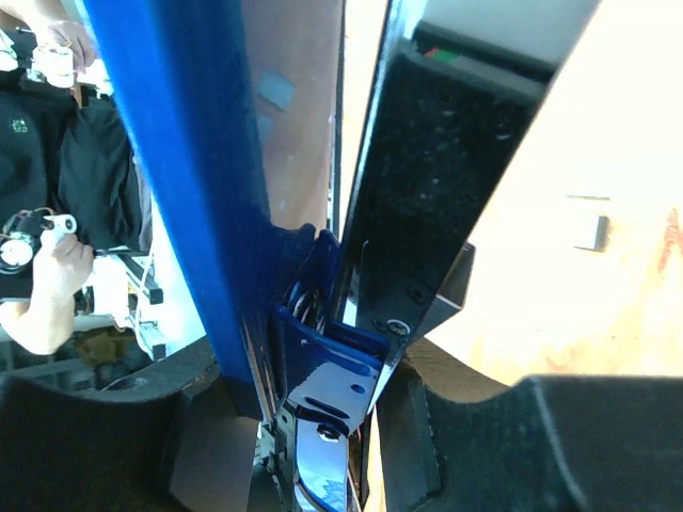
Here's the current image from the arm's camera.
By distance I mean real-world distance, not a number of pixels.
(1) Let me check the distance from pixel (444, 386) to pixel (644, 333).
Solution: 12.8 centimetres
(2) i need the depth for pixel (125, 230)
Solution: 103.7 centimetres
(3) Tell me the distance from the camera to pixel (444, 386).
Solution: 7.3 centimetres
(4) How far is pixel (186, 350) from where the picture was taken?
Solution: 9.5 centimetres
(5) Say the depth of pixel (644, 333).
Solution: 15.6 centimetres
(6) So how far is pixel (187, 294) from pixel (651, 72)?
Solution: 61.9 centimetres
(7) Pixel (186, 350) to pixel (125, 230), how far?
Solution: 107.0 centimetres
(8) camera to pixel (26, 296) distance pls
Solution: 88.5 centimetres
